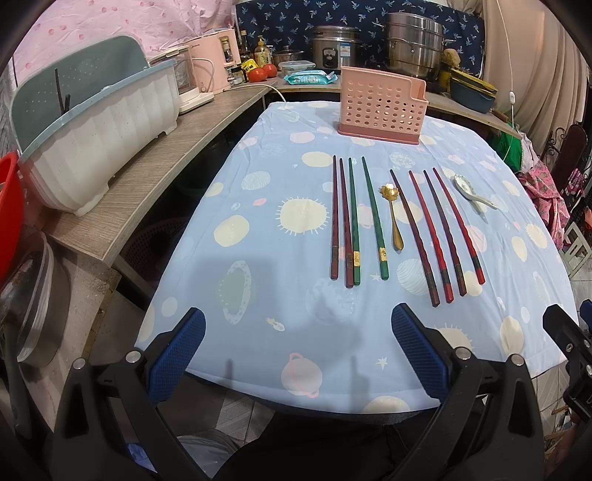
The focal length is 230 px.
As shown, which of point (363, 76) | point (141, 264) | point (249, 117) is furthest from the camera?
point (249, 117)

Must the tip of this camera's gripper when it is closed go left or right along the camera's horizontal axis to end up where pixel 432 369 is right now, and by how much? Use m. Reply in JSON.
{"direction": "right", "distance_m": 0.051}

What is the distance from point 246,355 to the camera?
187 mm

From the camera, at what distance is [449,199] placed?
11.82 inches

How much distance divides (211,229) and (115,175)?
0.285 metres

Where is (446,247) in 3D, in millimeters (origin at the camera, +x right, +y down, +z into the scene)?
(193, 9, 247)

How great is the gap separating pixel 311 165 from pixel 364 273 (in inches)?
8.19

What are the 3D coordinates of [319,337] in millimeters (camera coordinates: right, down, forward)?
(21, 89, 195)

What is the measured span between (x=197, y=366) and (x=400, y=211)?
0.311 metres

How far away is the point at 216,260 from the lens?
0.256 meters

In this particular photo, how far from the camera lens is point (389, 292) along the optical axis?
0.218 m

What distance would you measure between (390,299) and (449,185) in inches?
10.10

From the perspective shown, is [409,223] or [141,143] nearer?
[409,223]

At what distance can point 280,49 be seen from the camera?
1.002 m

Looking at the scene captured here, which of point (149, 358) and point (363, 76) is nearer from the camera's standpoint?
point (149, 358)

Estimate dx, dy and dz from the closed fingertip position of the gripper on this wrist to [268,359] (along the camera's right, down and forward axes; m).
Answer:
(-0.025, 0.072, 0.053)

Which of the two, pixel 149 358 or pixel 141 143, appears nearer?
pixel 149 358

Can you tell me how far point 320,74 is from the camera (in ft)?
2.267

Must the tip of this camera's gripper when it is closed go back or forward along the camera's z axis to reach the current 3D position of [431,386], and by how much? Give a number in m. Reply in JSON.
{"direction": "back", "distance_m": 0.069}

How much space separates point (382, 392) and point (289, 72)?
1.053 metres

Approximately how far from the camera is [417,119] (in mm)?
380

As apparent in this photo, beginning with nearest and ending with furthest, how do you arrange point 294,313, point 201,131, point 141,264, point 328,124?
point 294,313 < point 201,131 < point 328,124 < point 141,264

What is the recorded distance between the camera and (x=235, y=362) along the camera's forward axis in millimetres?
183

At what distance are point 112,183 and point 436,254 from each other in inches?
21.56

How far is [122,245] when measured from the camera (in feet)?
0.779

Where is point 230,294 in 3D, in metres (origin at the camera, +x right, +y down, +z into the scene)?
(-0.069, 0.057, 0.228)

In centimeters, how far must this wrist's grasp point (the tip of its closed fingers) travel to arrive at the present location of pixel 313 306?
9.1
